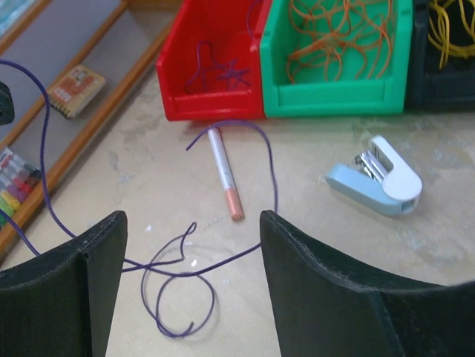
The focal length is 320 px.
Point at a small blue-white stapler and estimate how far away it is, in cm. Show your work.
Location: (383, 186)
Edge pixels: (355, 160), (403, 214)
Apparent size = sqrt((403 - 355)^2 + (214 - 160)^2) = 72 px
True size ≈ 5.7 cm
Depth = focal length * true size / apparent size = 320 * 5.7 / 72 = 25.3 cm
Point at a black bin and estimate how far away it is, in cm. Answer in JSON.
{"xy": [464, 85], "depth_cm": 24.5}
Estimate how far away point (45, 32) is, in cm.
58.9
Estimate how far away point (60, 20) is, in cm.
59.3
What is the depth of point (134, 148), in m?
0.429
